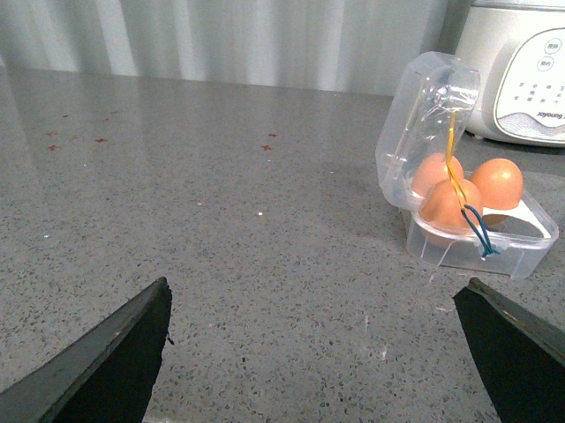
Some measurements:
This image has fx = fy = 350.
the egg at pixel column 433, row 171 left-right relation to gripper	right
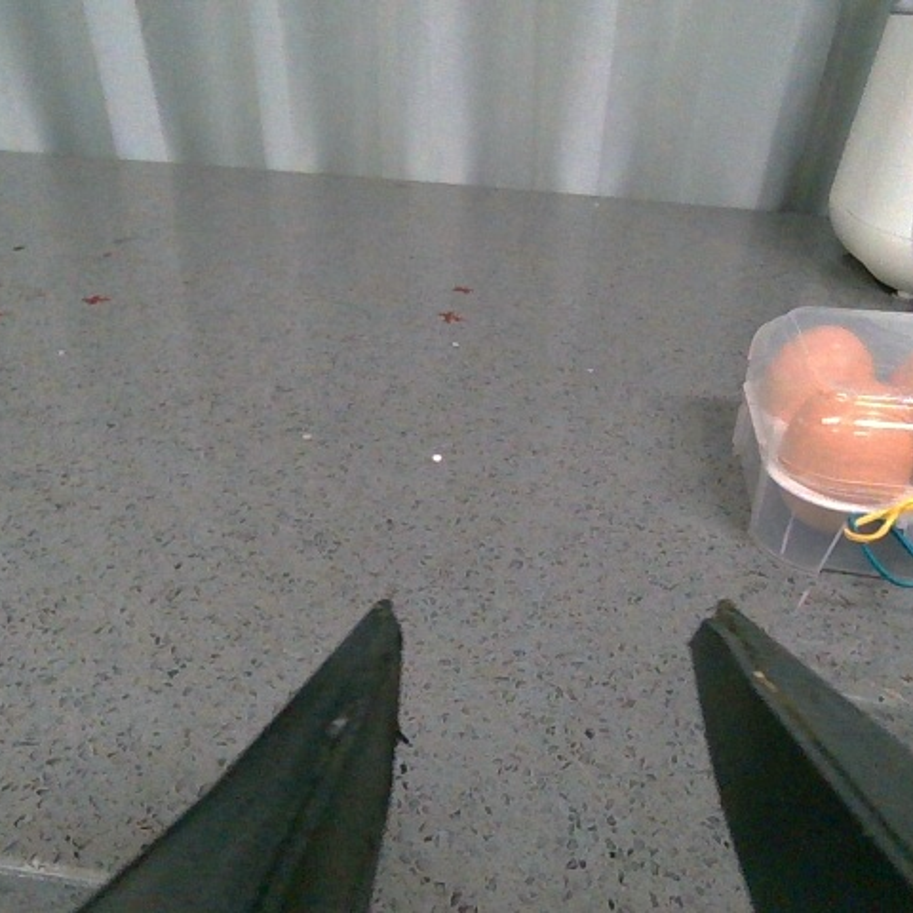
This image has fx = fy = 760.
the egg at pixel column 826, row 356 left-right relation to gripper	right
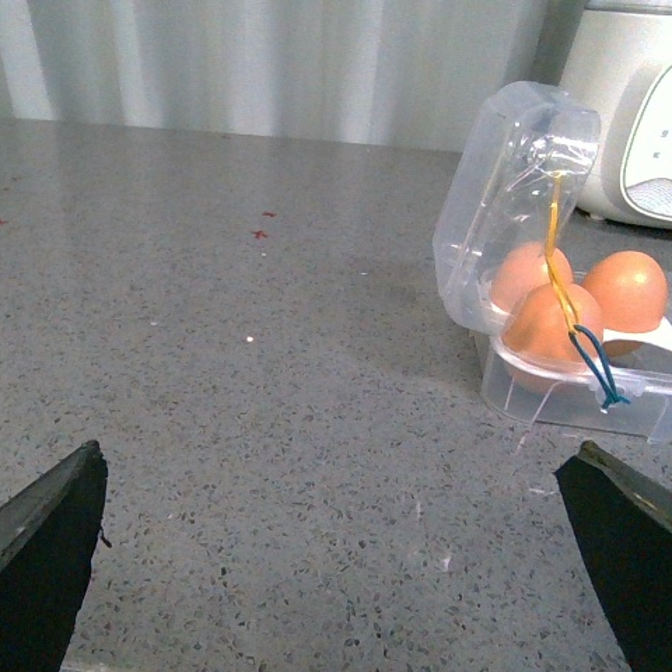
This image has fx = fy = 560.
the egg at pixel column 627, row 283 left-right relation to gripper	right
